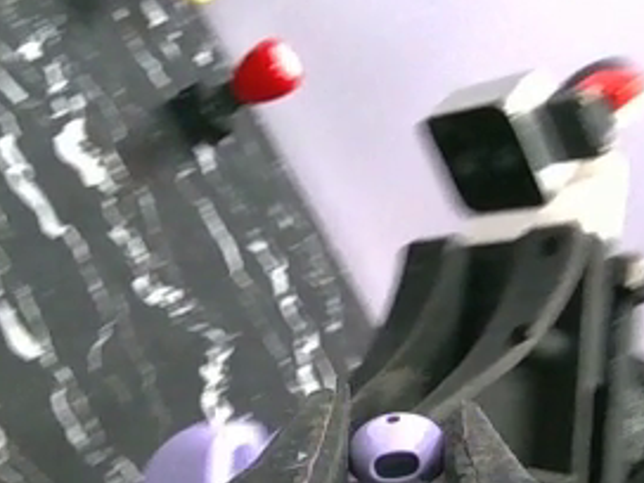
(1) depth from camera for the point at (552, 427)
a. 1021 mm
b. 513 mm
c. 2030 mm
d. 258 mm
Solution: d
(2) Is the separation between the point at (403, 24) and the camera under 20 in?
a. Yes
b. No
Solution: b
